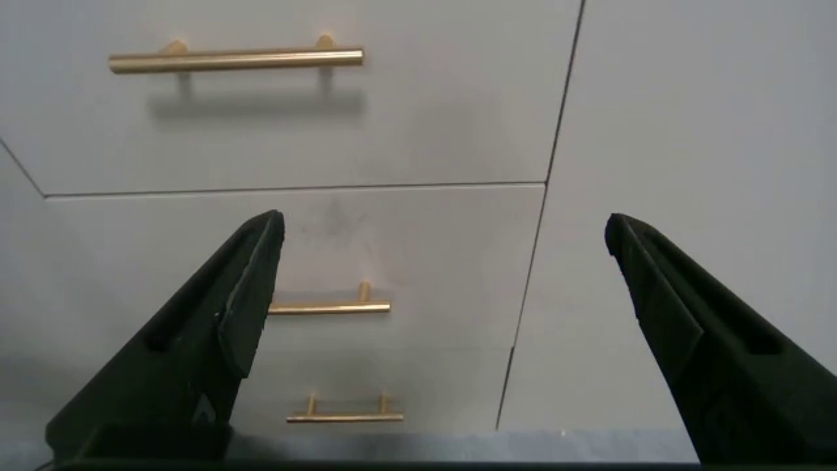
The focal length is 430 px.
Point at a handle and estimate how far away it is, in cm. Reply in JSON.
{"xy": [173, 59], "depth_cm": 26.6}
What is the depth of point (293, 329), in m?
0.482
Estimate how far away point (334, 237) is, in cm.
38.9
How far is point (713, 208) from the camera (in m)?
0.373
